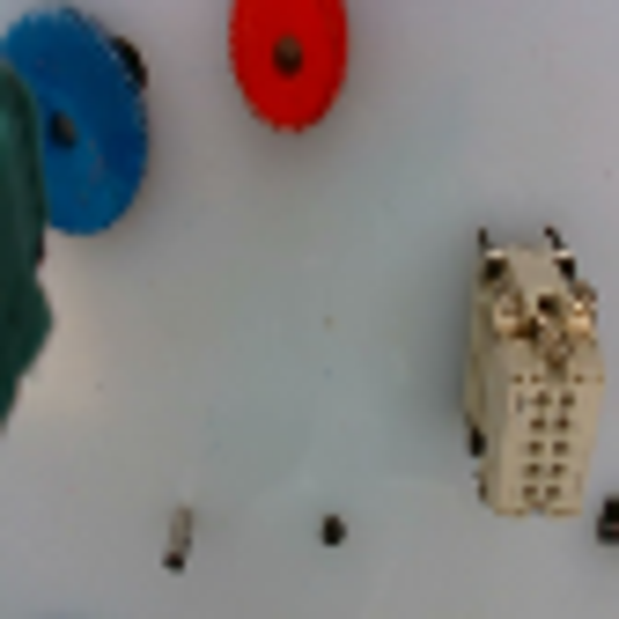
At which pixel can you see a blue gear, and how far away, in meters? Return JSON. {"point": [84, 151], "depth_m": 0.279}
